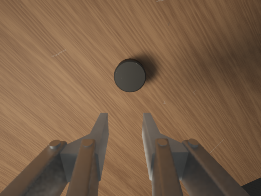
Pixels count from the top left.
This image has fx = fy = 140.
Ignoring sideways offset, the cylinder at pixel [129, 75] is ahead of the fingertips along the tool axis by 0.059 meters.
